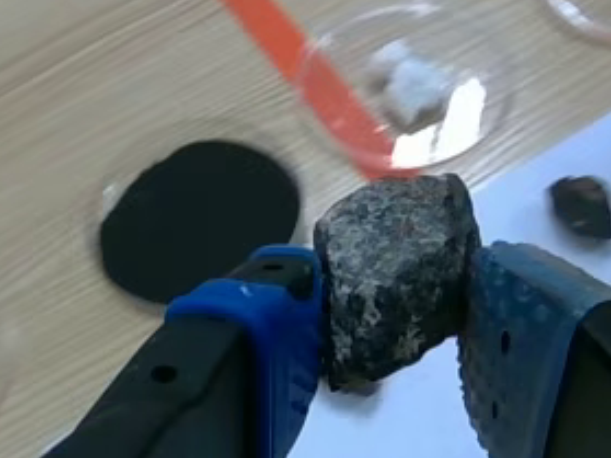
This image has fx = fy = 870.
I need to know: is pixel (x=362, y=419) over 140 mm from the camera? yep
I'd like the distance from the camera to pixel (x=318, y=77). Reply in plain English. The photo places pixel (x=318, y=77) at a depth of 386 mm.
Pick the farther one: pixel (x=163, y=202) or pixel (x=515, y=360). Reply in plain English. Of pixel (x=163, y=202) and pixel (x=515, y=360), the one sitting further away is pixel (x=163, y=202).
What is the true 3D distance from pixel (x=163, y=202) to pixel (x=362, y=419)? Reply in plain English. Taking depth into account, pixel (x=163, y=202) and pixel (x=362, y=419) are 124 mm apart.
